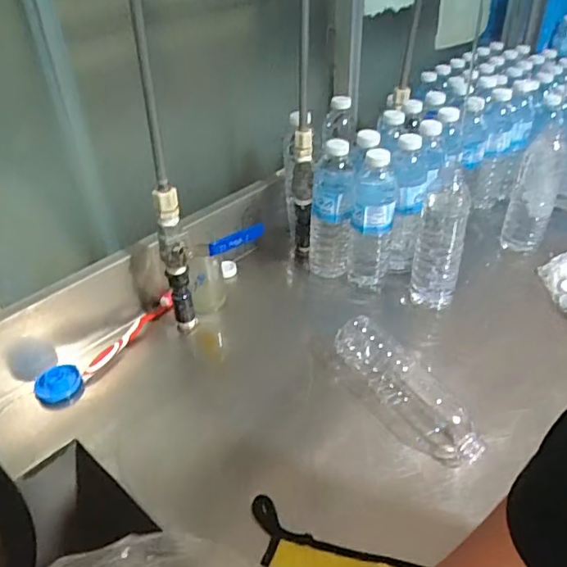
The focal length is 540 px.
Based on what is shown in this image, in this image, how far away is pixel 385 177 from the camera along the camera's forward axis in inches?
29.02

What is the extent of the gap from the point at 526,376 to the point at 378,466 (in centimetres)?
23.2

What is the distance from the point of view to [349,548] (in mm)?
488

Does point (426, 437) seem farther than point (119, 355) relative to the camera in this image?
No

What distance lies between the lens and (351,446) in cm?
58.0

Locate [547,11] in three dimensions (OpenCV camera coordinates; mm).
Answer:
(721, -741, 1460)

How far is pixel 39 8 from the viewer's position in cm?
63.2

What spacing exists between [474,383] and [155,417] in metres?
0.376

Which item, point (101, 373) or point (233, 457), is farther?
point (101, 373)

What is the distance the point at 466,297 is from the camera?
2.660ft

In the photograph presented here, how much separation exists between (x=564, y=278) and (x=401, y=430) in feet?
1.251

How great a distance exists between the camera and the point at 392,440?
582mm

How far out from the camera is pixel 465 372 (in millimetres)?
653

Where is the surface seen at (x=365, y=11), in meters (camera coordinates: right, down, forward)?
(0.137, -0.457, 0.900)

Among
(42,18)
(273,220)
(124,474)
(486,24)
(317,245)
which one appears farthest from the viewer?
(486,24)

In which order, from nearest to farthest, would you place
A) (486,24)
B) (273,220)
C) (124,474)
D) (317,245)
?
(124,474)
(317,245)
(273,220)
(486,24)

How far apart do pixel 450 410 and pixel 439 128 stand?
415mm

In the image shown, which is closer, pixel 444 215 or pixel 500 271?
pixel 444 215

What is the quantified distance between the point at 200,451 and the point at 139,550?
141 millimetres

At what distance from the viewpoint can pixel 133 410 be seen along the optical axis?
620 mm

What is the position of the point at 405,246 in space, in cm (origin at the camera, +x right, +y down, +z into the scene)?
(18.1, -5.5, 79.6)

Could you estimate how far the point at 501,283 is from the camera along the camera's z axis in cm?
84.9

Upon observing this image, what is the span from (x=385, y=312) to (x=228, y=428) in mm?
278
